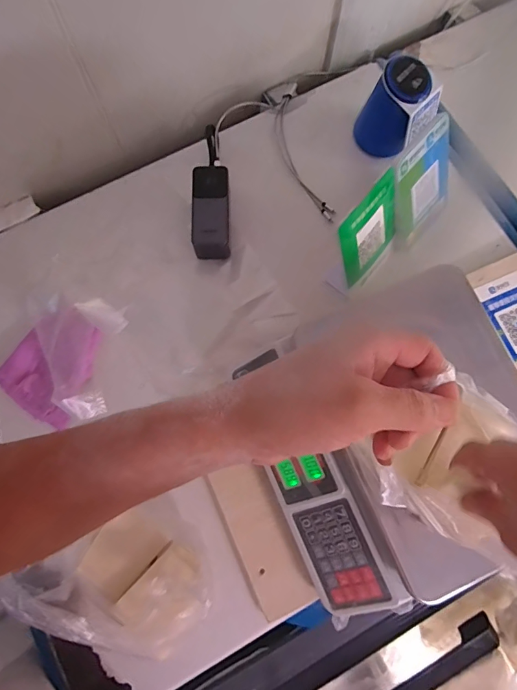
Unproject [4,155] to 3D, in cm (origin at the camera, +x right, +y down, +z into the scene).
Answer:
(-36.9, -27.4, 58.4)

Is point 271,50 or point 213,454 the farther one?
point 271,50

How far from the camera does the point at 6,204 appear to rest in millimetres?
659

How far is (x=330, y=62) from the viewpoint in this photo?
2.426 feet

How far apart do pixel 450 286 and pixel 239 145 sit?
419 mm

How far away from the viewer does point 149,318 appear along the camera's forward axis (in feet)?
1.965

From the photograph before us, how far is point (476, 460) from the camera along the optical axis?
1.047 feet

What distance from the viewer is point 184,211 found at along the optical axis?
0.636 m

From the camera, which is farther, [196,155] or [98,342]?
[196,155]

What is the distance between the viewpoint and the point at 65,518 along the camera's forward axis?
26.1 centimetres

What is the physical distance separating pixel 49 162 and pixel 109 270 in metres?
0.209

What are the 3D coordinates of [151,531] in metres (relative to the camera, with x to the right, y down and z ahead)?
(-0.139, 0.243, 0.524)

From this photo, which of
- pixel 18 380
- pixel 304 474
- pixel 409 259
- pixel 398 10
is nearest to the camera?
pixel 304 474

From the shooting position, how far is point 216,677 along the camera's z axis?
536 millimetres

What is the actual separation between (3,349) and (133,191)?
31.4cm

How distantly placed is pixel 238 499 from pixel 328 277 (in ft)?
1.119

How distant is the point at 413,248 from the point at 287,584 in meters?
0.519

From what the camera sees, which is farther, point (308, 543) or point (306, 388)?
point (308, 543)

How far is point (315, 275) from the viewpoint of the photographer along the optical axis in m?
0.606

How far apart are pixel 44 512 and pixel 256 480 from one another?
31.5cm

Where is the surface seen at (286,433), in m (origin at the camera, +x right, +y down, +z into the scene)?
(0.015, 0.047, 0.212)

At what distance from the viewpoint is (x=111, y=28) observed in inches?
21.95

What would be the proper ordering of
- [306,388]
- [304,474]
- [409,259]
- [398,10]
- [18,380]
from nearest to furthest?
[306,388]
[304,474]
[18,380]
[409,259]
[398,10]
